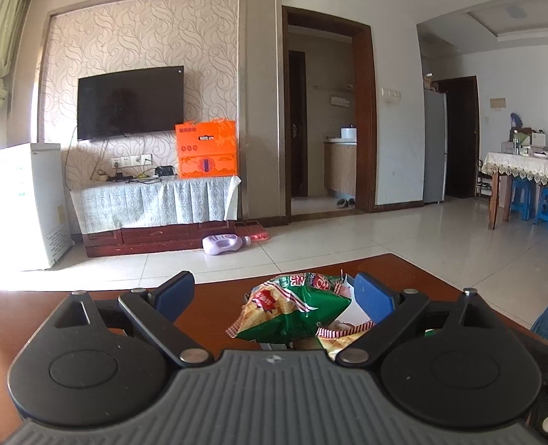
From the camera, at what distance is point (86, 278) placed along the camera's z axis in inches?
55.00

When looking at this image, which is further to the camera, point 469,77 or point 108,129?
point 469,77

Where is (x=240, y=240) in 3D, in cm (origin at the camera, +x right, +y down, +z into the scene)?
(-23.2, 12.6, 190.2)

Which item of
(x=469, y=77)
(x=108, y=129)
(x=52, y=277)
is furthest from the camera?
(x=469, y=77)

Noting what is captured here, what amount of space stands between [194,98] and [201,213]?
3.303 feet

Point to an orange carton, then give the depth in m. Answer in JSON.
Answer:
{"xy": [207, 149], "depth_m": 1.764}

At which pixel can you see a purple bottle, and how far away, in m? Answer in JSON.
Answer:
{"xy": [225, 244], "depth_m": 1.828}

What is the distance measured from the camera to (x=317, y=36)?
3338 mm

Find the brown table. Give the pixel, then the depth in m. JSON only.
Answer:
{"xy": [210, 303], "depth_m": 0.439}

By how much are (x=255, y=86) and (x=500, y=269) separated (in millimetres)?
2401

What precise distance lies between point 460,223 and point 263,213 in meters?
2.052

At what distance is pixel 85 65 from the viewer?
1.639m

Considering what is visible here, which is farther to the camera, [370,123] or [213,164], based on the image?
[370,123]

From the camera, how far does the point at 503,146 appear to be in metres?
2.791

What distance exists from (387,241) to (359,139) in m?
1.344

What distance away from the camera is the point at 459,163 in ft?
12.537

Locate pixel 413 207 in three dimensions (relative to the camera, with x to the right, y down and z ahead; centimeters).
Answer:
(172.7, -17.9, 306.2)

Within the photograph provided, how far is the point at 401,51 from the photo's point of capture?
249.6 centimetres

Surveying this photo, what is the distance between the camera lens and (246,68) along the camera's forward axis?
6.769 feet

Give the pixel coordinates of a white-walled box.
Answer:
(357,313)

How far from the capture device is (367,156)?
2.752 metres
